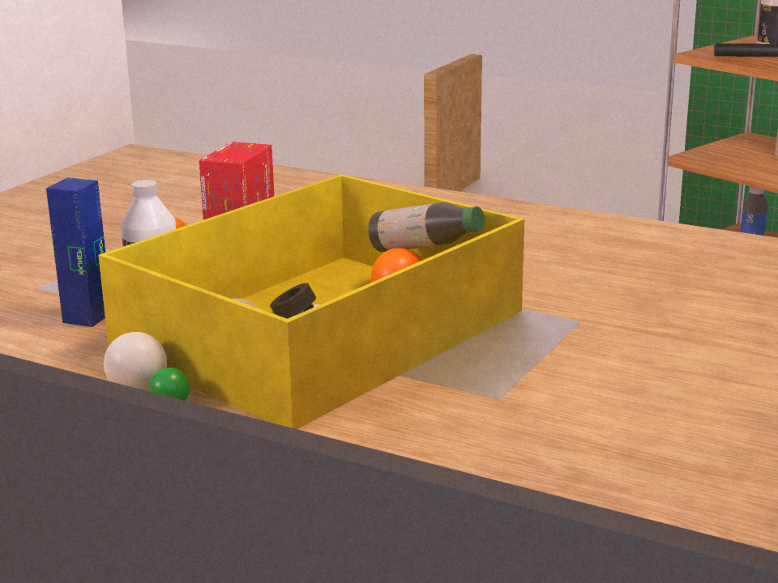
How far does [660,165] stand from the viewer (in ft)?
15.39

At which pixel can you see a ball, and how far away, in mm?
(134,359), 1286 mm

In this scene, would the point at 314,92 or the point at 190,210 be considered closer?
the point at 190,210

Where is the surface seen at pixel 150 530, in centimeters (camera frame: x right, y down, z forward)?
(-16.8, 16.9, 86.8)

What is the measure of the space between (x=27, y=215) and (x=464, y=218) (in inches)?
30.51

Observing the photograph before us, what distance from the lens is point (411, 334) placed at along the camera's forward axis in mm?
1356

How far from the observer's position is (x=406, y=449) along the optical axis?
1.21 m

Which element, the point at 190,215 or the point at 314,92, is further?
the point at 314,92

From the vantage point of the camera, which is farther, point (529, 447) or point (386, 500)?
point (529, 447)

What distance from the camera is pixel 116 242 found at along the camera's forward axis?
177.4cm

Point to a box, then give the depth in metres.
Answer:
[78, 248], 1.456 metres

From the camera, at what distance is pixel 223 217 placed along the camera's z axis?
1.50 metres

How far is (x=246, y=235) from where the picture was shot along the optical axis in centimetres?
154.1

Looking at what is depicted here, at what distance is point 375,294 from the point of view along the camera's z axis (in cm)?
129.1

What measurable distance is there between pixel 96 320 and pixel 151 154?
2.509ft

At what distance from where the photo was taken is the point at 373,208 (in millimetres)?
1629

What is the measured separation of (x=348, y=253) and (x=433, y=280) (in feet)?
1.12

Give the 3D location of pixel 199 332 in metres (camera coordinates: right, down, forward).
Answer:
(-0.199, 0.043, 1.296)

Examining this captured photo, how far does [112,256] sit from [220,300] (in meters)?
0.20
